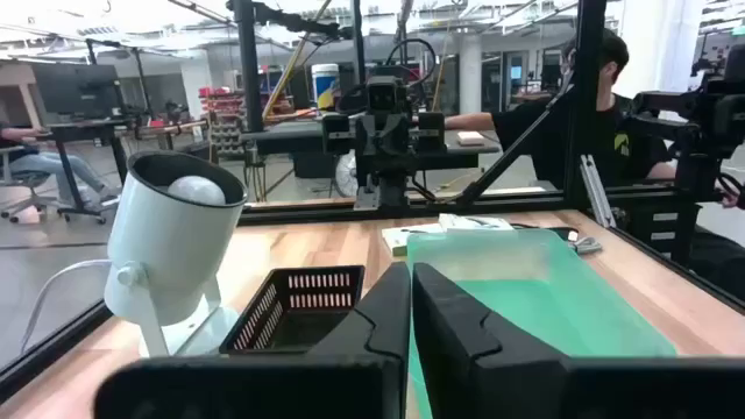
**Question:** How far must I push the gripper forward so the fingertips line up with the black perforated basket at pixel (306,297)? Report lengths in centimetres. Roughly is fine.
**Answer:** 31

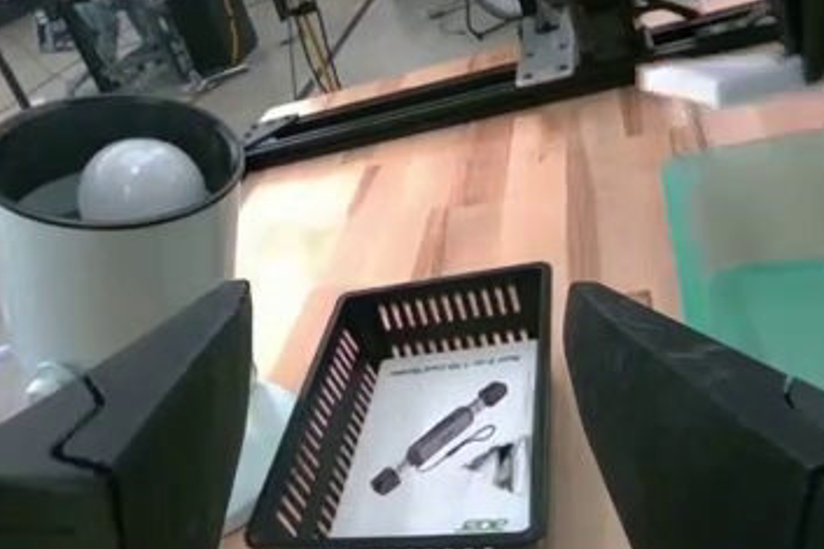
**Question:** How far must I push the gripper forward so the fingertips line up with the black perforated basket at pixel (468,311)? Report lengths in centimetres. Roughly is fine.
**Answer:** 28

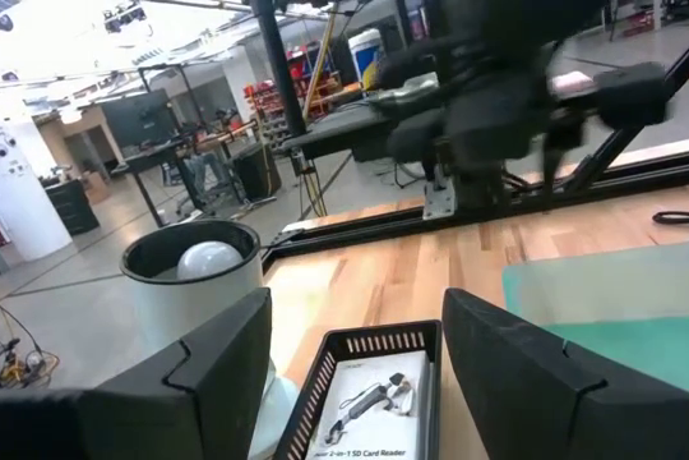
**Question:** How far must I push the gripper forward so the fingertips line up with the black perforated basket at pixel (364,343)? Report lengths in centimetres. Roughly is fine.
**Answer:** 27

